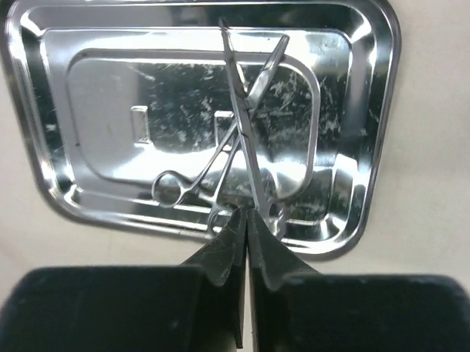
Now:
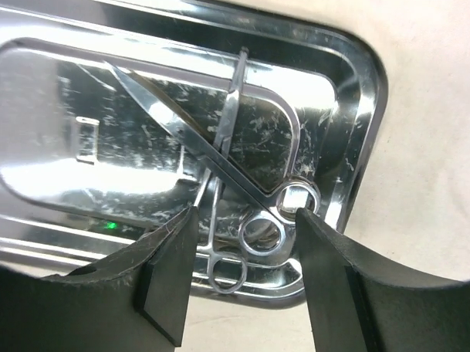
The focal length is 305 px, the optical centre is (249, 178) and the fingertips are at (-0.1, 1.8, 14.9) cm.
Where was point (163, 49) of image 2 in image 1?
[189, 36]
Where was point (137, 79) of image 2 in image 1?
[170, 67]
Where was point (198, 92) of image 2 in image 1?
[221, 68]
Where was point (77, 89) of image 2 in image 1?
[127, 83]
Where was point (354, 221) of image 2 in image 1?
[387, 173]
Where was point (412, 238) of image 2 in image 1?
[457, 185]
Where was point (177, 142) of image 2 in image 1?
[210, 116]
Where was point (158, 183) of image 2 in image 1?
[200, 154]
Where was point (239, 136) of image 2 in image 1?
[262, 103]
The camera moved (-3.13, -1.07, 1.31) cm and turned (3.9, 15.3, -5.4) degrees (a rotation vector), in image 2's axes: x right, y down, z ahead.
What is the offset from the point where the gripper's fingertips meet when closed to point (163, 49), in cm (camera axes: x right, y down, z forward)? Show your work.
Match in image 1: (189, 36)
Lens distortion: small
With the camera's turn undone = (189, 36) rotated by (-3.9, -15.3, 5.4) degrees = (115, 40)
Disparity in x = 115 - 163 = -48 px
Pixels from centre = 115 - 249 = -134 px
Depth = (focal length * move right - pixels from centre * move ahead) / disparity = (305 * (-3.13) - (-134) * 1.31) / (-48) = (-954.65 - (-175.54)) / (-48) = -779.11 / (-48) = 16.2 cm
Right of the camera = (x - centre x) * depth / focal length = (163 - 249) * 16.2 / 305 = -4.6 cm
Down from the camera = (y - centre y) * depth / focal length = (49 - 178) * 16.2 / 305 = -6.9 cm
From the fingertips = (right, down, depth) - fingertips = (-4.6, -6.9, 16.2) - (-0.1, 1.8, 14.9) = (-4.5, -8.7, 1.3) cm
Between the fingers? no
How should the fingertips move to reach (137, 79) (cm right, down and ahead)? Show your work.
Match in image 1: (170, 67)
Lens distortion: small
With the camera's turn undone = (170, 67) rotated by (-3.9, -15.3, 5.4) degrees = (89, 68)
Disparity in x = 89 - 137 = -48 px
Pixels from centre = 89 - 249 = -160 px
Depth = (focal length * move right - pixels from centre * move ahead) / disparity = (305 * (-3.13) - (-160) * 1.31) / (-48) = (-954.65 - (-209.6)) / (-48) = -745.05 / (-48) = 15.5 cm
Right of the camera = (x - centre x) * depth / focal length = (137 - 249) * 15.5 / 305 = -5.7 cm
Down from the camera = (y - centre y) * depth / focal length = (79 - 178) * 15.5 / 305 = -5.0 cm
From the fingertips = (right, down, depth) - fingertips = (-5.7, -5.0, 15.5) - (-0.1, 1.8, 14.9) = (-5.6, -6.8, 0.6) cm
Between the fingers? no
